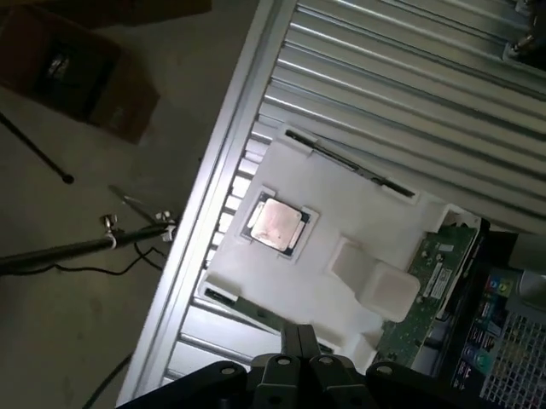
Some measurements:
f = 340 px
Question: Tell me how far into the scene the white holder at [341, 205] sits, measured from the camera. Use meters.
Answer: 0.335 m

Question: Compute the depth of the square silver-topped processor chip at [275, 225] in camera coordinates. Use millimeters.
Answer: 322 mm

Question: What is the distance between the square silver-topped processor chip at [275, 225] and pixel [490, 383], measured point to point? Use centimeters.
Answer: 22.8 cm

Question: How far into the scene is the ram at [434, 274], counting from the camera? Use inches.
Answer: 11.1 in

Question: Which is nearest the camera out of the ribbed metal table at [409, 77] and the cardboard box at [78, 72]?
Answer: the ribbed metal table

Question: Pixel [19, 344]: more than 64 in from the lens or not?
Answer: no

